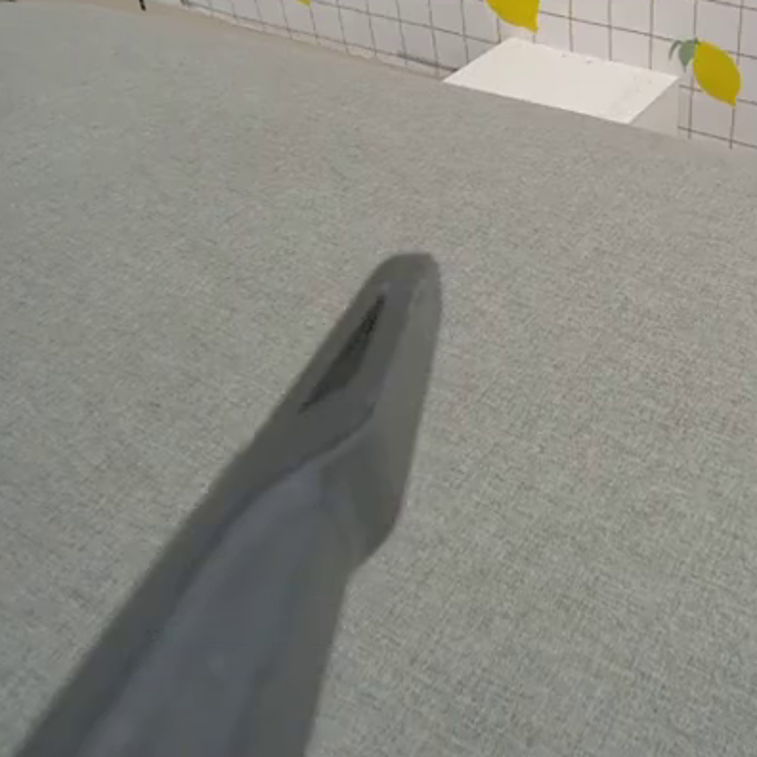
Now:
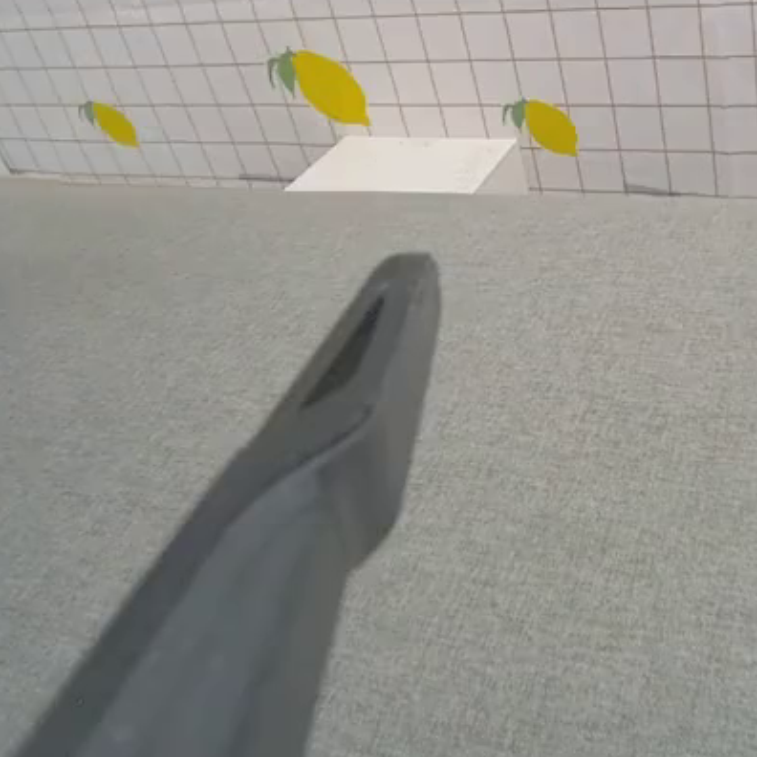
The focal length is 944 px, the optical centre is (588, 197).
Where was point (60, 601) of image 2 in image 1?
hidden
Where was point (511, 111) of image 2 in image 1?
[680, 48]
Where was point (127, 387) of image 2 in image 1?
[382, 260]
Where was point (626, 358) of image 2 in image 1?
out of view
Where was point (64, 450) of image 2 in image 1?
[329, 308]
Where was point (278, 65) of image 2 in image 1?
out of view
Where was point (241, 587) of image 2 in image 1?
on the gripper
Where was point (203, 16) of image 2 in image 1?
out of view
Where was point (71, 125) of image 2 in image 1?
out of view
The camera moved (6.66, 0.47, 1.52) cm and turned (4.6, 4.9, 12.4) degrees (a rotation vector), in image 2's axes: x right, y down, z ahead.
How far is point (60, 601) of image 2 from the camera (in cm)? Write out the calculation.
Match in image 1: hidden, so can't triangulate
Estimated depth ≈ 25.7 cm
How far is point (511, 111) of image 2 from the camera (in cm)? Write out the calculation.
Match in image 1: (680, 48)
Lens distortion: small
Corrected for the turn = (680, 48) rotated by (-4.6, -4.9, -12.4) degrees = (574, 117)
Disparity in x = 574 - 511 = 63 px
Pixels from centre = 574 - 588 = -14 px
Depth = (focal length × move right - pixels from centre × move ahead) / disparity = (944 × 6.66 - (-14) × 1.52) / 63 = (6287.04 - (-21.28)) / 63 = 6308.32 / 63 = 100.1 cm
